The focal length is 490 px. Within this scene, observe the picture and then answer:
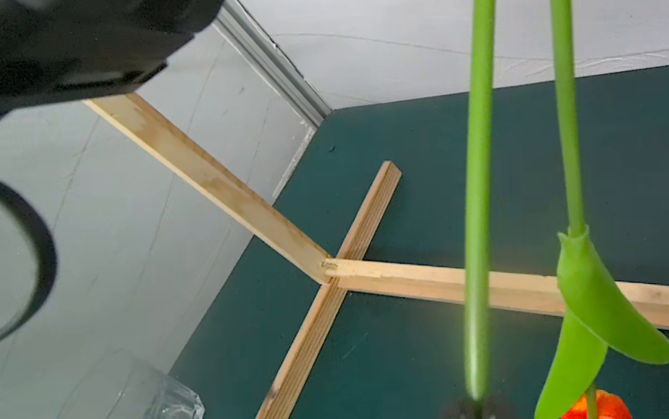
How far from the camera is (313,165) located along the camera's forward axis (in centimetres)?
72.9

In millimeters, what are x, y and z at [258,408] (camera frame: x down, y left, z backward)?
(169, 60, -510)

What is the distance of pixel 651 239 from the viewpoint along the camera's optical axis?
0.335 m

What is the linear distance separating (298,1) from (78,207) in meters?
0.332

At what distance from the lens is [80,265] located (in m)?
0.629

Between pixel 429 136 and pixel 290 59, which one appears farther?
pixel 290 59

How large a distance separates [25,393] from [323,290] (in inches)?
12.66

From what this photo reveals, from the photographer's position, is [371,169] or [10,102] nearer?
[10,102]

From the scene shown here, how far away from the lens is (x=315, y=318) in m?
0.490

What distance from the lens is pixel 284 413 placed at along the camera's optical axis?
474 millimetres

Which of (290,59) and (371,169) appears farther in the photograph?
(290,59)

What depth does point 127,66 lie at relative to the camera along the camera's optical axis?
124 mm

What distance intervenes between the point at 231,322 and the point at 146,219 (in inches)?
6.22

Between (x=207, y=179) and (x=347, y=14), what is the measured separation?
0.320m

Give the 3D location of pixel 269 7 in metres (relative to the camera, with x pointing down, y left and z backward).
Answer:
(-0.261, 0.082, -0.696)

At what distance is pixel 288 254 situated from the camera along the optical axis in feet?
1.557

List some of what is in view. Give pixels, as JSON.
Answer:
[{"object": "green stem", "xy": [479, 145]}]

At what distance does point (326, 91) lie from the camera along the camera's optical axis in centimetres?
77.4
